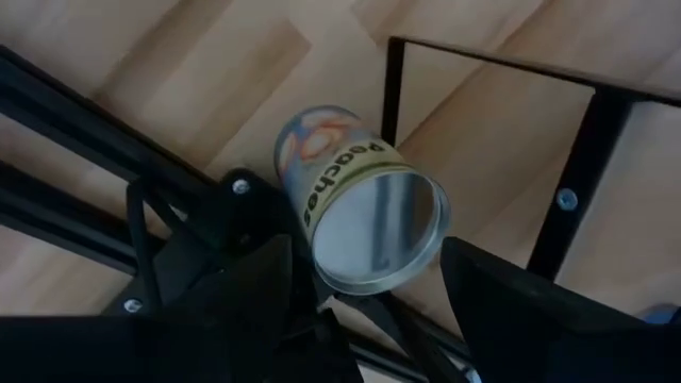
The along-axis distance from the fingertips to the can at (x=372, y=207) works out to 2.0 in.
